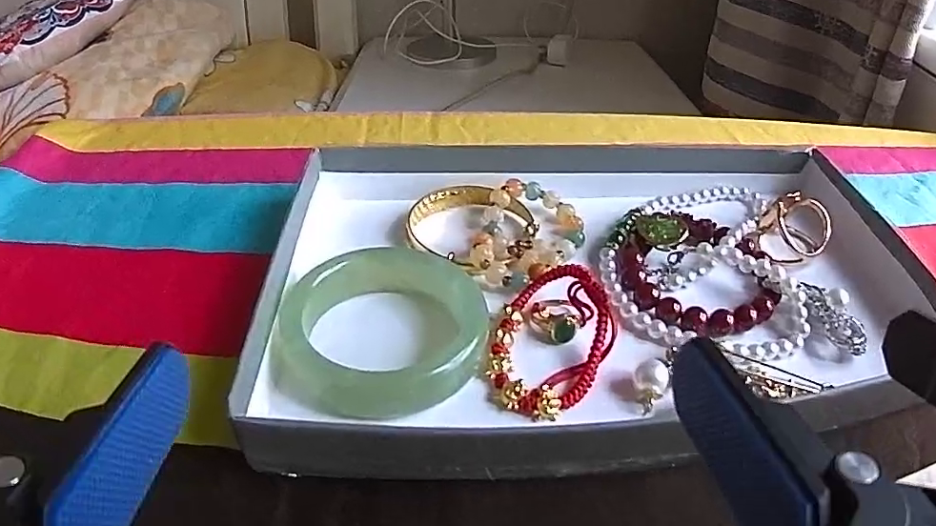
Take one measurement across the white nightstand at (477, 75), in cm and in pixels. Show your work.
Physical size: about 50.3 cm
Opposite edges: (348, 75), (668, 77)
Size in pixels = sqrt((668 - 348)^2 + (77 - 75)^2) = 320 px
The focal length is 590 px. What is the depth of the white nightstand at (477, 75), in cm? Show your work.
Distance from the camera = focal length * physical size / size in pixels = 590 * 50.3 / 320 = 92.7 cm
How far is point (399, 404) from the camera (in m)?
0.18
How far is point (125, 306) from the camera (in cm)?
23.6
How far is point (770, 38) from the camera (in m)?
0.69
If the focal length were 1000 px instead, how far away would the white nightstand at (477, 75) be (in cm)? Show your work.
Distance from the camera = focal length * physical size / size in pixels = 1000 * 50.3 / 320 = 157.2 cm
